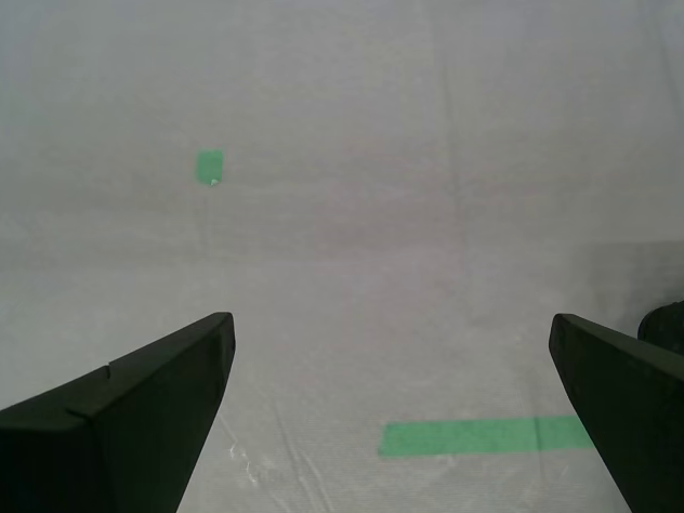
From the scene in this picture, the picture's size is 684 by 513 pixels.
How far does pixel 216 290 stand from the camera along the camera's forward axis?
0.917 feet

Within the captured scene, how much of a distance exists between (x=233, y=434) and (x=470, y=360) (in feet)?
0.500

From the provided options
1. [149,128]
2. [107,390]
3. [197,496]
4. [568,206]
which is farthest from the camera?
[149,128]

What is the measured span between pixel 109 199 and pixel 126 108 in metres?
0.073

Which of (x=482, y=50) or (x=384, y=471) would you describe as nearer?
(x=384, y=471)

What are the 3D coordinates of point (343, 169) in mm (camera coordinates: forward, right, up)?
(302, 1, 62)

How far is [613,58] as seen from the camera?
0.325 m

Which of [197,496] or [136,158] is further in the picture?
[136,158]

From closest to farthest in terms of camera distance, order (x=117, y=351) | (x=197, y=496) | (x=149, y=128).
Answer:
(x=197, y=496), (x=117, y=351), (x=149, y=128)

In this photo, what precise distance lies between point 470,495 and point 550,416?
6.8 cm

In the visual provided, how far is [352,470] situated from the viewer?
9.76 inches

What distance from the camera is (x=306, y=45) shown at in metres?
0.331

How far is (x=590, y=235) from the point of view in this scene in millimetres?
286

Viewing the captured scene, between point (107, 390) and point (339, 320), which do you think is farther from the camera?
point (339, 320)

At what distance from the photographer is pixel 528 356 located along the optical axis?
26.4 cm

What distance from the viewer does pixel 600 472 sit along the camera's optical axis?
0.803 feet

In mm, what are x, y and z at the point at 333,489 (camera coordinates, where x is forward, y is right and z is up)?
(245, -5, -137)

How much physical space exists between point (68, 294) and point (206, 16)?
0.774ft

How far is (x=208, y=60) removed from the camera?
0.329 meters

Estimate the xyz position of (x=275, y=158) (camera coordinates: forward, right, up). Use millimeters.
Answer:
(305, -47, 70)

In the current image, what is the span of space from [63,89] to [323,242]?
0.767ft

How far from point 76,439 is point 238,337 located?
220 mm

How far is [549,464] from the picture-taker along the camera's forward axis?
0.808ft
